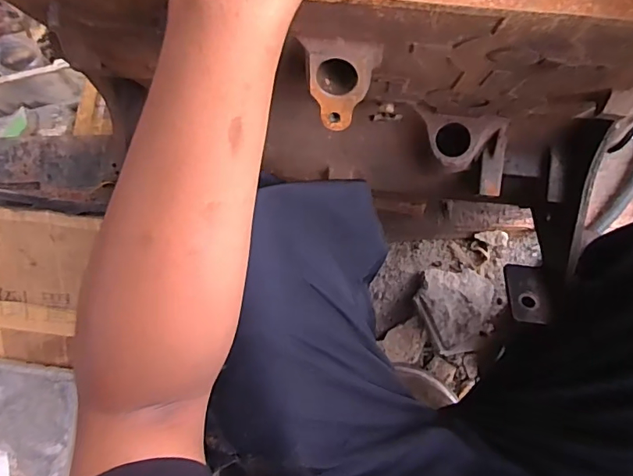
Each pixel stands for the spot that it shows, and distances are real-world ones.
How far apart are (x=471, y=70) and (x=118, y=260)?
0.254 m

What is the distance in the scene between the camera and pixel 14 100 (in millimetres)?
996

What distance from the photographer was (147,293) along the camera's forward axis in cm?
23.8

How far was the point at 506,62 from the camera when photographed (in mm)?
301

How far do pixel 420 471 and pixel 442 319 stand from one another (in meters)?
0.320

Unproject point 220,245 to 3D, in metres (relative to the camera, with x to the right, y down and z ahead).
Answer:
(-0.049, 0.004, 0.245)

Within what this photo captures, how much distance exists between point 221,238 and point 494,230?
1.863ft

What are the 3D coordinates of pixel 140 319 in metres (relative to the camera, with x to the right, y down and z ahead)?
(-0.090, 0.042, 0.242)

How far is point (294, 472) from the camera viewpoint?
361mm

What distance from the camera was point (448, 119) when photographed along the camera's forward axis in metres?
0.446

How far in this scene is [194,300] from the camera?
245mm

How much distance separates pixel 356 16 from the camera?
0.260 metres

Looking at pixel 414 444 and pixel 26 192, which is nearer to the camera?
pixel 414 444

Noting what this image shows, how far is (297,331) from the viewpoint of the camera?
344 mm

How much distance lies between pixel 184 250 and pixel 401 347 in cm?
54.9

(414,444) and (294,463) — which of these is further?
(414,444)

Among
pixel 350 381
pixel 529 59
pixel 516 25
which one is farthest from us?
pixel 350 381

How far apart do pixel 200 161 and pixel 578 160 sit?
1.267 ft

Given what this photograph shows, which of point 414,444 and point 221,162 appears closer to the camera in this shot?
point 221,162

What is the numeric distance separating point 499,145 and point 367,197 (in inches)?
7.22

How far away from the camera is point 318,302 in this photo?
35.3 cm

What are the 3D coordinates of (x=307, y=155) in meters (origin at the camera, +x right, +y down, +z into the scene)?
(-0.010, -0.090, 0.529)

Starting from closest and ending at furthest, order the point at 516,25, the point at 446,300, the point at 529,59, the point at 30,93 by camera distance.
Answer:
the point at 516,25 < the point at 529,59 < the point at 446,300 < the point at 30,93
